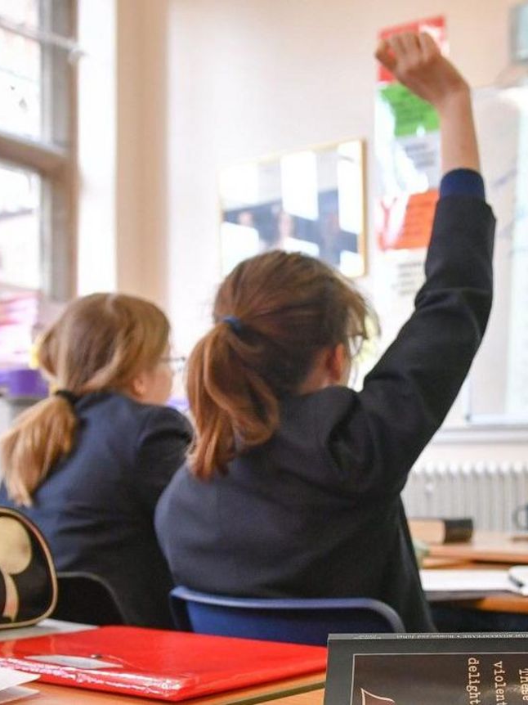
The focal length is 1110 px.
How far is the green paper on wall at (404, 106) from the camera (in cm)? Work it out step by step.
Opposite edges: (395, 82), (415, 134)
Real size ≈ 24.5 cm
Apparent size = √((415 − 395)² + (134 − 82)²) = 56 px
Depth = focal length × real size / apparent size = 1110 × 24.5 / 56 = 485.6 cm
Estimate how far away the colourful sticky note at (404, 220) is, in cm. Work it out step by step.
Opposite edges: (415, 192), (415, 249)
Real size ≈ 24.8 cm
Apparent size = 249 − 192 = 57 px
Depth = focal length × real size / apparent size = 1110 × 24.8 / 57 = 482.9 cm
